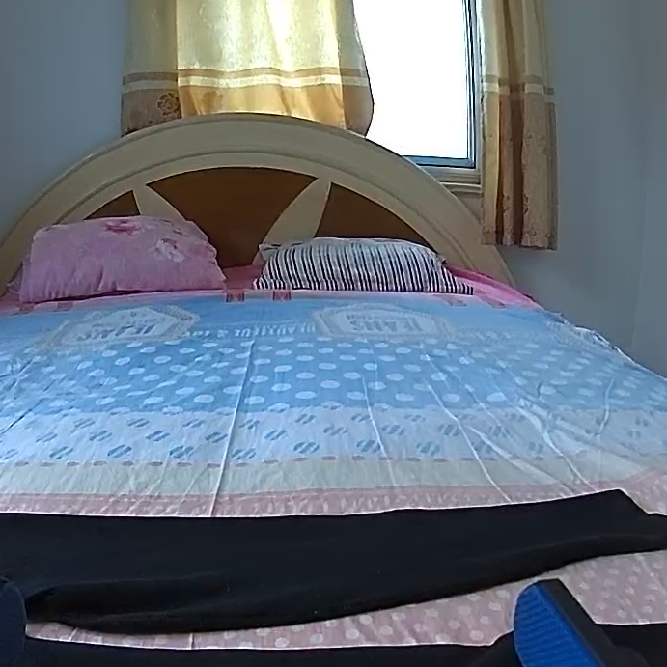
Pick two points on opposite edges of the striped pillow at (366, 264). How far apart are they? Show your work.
Real size ≈ 53.9 cm
Edge pixels: (263, 262), (445, 266)
Size in pixels = √((445 − 263)² + (266 − 262)²) = 182 px
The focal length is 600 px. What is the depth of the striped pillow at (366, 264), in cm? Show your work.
Depth = focal length × real size ÷ size in pixels = 600 × 53.9 ÷ 182 = 177.7 cm
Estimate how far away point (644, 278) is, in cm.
194.0
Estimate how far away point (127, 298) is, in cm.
153.4
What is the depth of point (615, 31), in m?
1.653
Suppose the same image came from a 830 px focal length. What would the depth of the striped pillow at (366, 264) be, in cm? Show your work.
Depth = focal length × real size ÷ size in pixels = 830 × 53.9 ÷ 182 = 245.8 cm
